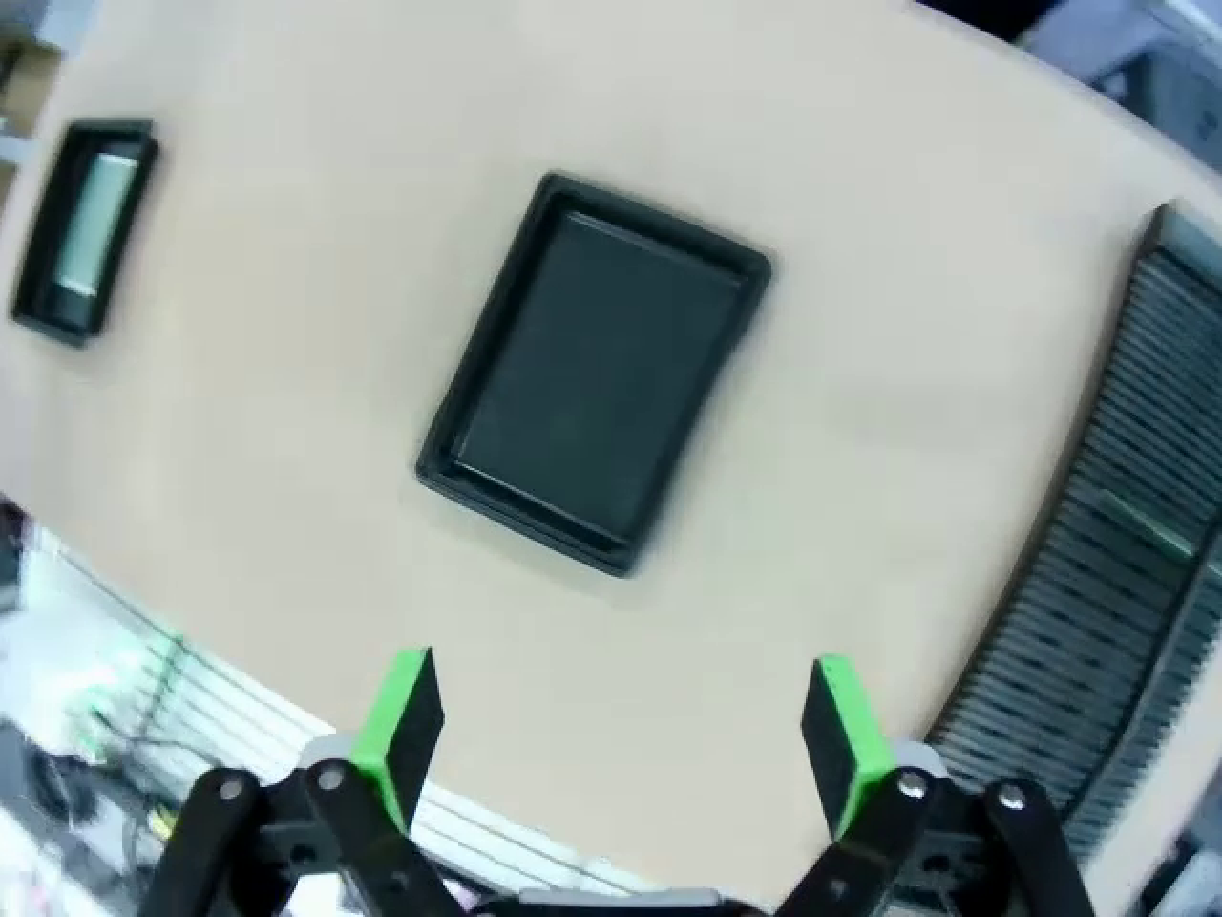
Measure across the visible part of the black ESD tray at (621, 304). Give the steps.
Actual size: about 18.7 cm
Edges: (518, 529), (662, 213)
Size in the image = sqrt((662 - 518)^2 + (529 - 213)^2) = 347 px
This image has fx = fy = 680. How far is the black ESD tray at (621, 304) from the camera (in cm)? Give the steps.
Distance = focal length * actual size / size in the image = 680 * 18.7 / 347 = 36.6 cm
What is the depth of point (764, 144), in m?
0.361
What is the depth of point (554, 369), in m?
0.388
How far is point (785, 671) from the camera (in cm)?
38.4
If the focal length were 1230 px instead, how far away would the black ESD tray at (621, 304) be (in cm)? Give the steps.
Distance = focal length * actual size / size in the image = 1230 * 18.7 / 347 = 66.3 cm
